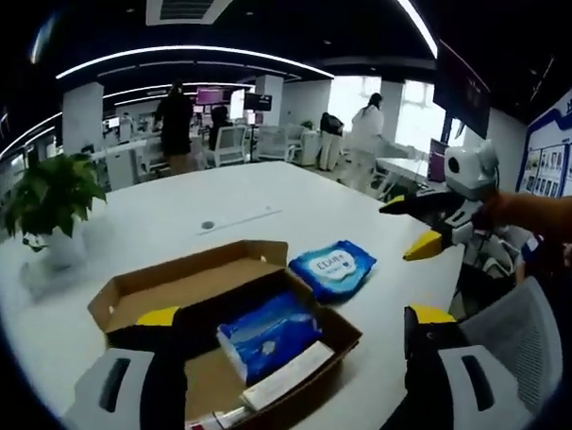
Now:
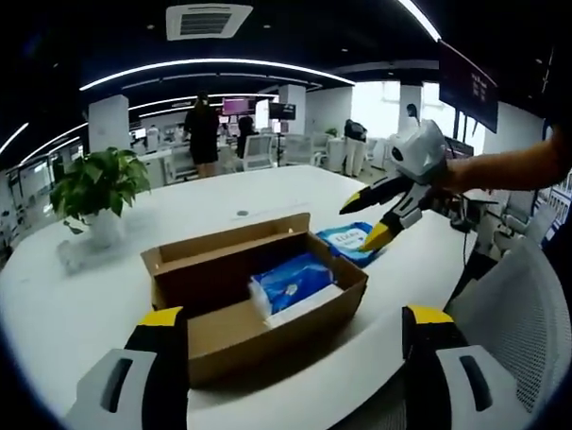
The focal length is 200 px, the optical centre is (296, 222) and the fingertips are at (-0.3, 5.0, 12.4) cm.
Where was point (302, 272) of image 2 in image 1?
[281, 326]
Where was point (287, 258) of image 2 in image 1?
[261, 301]
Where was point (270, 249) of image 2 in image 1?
[240, 290]
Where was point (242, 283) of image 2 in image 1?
[209, 330]
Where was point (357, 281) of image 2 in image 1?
[349, 341]
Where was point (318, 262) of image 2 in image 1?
[299, 308]
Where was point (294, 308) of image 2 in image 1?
[276, 378]
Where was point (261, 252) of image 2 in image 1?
[229, 294]
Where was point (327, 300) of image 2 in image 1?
[314, 367]
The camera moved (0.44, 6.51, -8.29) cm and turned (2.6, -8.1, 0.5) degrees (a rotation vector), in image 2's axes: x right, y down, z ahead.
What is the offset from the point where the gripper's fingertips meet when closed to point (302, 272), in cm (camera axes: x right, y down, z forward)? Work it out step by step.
Same point in image 1: (281, 326)
Lens distortion: too large to triangulate
Depth ≈ 30.9 cm
Right of the camera ≈ 1.0 cm
Down from the camera ≈ 7.9 cm
Offset = (right, down, depth) - fingertips = (1.0, 7.9, 30.9) - (-0.3, 5.0, 12.4) = (1.3, 2.9, 18.5) cm
Between the fingers? no
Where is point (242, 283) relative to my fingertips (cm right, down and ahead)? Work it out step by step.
Same point in image 1: (209, 330)
Lens distortion: too large to triangulate
Depth ≈ 33.0 cm
Right of the camera ≈ -9.5 cm
Down from the camera ≈ 10.8 cm
Offset = (right, down, depth) - fingertips = (-9.5, 10.8, 33.0) - (-0.3, 5.0, 12.4) = (-9.2, 5.8, 20.6) cm
Between the fingers? no
